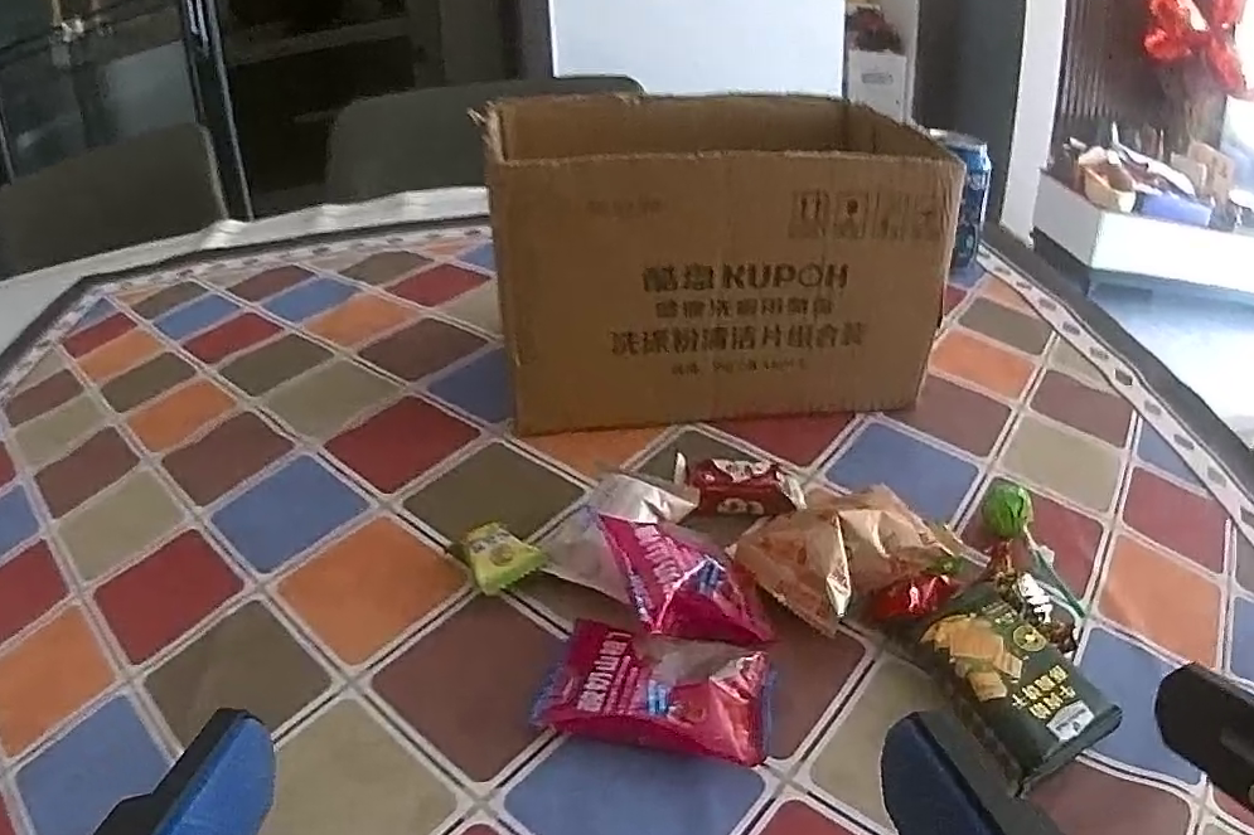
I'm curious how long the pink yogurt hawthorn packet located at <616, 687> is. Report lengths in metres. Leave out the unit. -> 0.078
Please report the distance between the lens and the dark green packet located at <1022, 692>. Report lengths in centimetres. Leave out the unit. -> 24.0
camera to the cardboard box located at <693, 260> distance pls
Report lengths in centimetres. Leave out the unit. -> 34.5
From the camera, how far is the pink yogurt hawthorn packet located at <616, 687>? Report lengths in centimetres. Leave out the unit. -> 26.3
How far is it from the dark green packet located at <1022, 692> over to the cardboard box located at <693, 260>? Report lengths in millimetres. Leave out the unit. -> 234
